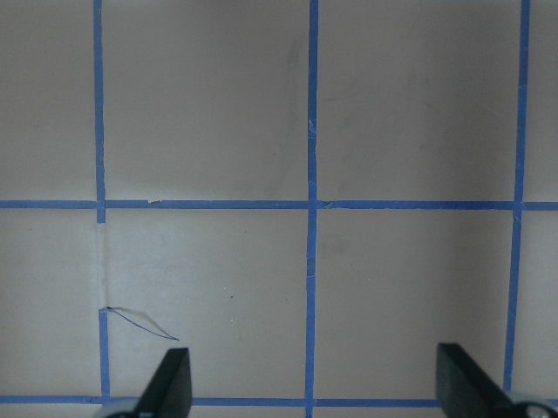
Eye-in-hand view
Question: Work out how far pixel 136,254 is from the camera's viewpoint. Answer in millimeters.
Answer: 476 millimeters

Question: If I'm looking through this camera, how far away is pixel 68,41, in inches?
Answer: 17.9 inches

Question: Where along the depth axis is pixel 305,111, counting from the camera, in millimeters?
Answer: 461 millimeters

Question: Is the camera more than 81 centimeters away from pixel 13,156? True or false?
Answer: False

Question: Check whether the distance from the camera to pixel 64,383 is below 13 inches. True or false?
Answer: False

